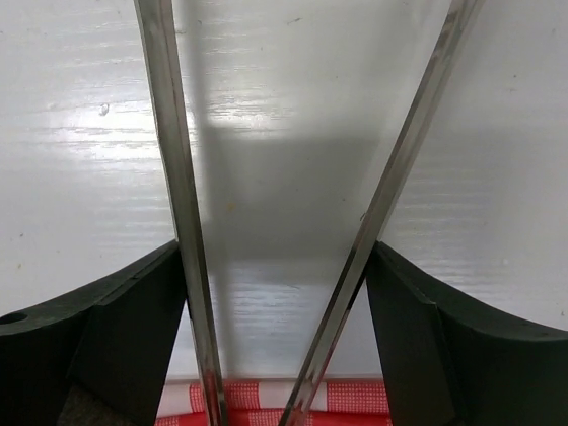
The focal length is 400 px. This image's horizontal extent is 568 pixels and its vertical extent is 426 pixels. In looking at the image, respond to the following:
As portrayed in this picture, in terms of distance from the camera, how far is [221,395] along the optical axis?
16.8 cm

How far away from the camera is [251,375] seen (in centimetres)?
16.9

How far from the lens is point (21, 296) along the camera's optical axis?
0.166 metres

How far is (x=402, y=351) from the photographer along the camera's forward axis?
0.101 meters

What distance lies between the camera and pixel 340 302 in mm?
157

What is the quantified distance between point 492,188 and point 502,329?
0.085 meters

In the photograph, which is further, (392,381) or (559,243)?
(559,243)

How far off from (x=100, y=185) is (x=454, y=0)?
5.52 inches

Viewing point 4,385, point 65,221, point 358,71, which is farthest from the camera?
point 65,221

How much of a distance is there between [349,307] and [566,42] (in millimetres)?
120

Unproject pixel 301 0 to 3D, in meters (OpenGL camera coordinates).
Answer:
(0.006, 0.070, -0.128)

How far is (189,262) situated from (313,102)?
7.4 centimetres

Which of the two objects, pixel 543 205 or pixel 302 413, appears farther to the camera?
pixel 302 413

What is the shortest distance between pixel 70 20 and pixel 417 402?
0.514 ft

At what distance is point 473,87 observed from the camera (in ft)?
0.434

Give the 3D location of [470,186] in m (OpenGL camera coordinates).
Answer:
(0.067, 0.010, -0.142)

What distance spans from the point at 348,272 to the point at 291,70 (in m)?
0.077

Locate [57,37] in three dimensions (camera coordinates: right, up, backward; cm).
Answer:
(-7.9, 6.1, -13.7)

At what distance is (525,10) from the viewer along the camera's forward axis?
0.125m

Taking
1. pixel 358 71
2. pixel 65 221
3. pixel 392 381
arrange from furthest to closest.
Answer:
pixel 65 221, pixel 358 71, pixel 392 381

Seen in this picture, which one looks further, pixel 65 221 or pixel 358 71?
pixel 65 221

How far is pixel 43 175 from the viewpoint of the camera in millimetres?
151

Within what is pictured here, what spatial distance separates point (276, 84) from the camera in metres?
0.136
